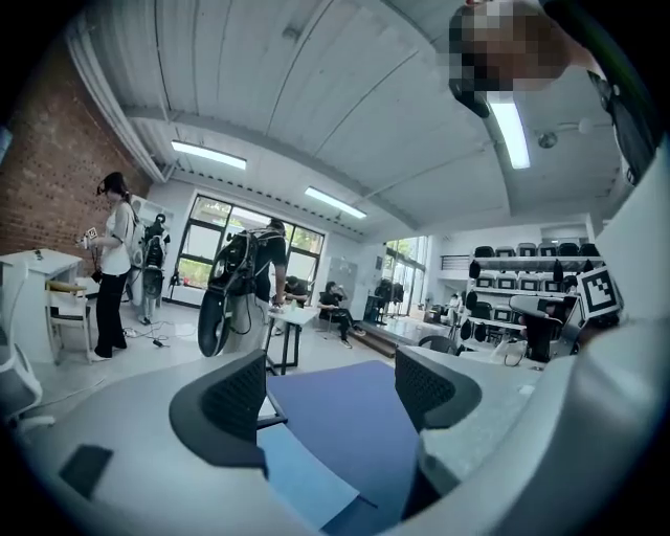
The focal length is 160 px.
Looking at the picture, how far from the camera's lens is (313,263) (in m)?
4.56

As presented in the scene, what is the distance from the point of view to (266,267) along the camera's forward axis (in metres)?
1.13

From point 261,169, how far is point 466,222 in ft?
13.12

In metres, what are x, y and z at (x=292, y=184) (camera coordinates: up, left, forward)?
(1.692, 0.866, 2.868)

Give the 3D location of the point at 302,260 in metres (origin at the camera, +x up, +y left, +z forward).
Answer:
(0.266, 0.956, 4.361)

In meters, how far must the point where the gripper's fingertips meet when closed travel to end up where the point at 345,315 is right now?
3.05

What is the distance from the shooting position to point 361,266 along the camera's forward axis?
5171 millimetres

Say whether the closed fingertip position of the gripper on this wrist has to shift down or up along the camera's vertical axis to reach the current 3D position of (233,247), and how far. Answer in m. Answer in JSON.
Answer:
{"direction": "up", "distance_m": 0.210}

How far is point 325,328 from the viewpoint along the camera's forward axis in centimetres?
368.1

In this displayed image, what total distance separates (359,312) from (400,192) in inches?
132.70

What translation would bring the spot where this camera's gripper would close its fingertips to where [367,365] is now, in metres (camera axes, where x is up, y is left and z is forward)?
(-0.380, -0.135, 0.530)

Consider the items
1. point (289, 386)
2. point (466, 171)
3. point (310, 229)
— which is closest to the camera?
point (289, 386)

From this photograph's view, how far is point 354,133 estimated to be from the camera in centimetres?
153.4

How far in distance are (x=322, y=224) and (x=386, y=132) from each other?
118.56 inches

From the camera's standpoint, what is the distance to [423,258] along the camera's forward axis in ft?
17.98

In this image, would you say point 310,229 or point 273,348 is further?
point 310,229

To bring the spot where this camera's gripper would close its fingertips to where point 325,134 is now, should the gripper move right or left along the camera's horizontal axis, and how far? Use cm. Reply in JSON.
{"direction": "left", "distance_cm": 14.6}

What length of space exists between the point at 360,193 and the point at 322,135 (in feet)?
3.76

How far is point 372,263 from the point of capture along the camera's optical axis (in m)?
5.40

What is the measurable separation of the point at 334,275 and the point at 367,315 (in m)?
1.93

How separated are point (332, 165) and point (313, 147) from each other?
1.418 feet

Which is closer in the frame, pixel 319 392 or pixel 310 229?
pixel 319 392

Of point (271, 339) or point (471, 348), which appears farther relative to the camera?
point (271, 339)

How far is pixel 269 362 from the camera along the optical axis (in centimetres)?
167.0

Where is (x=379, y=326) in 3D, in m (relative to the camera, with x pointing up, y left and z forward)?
(-1.581, -1.209, 4.198)

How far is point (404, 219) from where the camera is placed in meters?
3.19

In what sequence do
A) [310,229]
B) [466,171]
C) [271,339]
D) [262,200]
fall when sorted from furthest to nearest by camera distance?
1. [310,229]
2. [262,200]
3. [271,339]
4. [466,171]
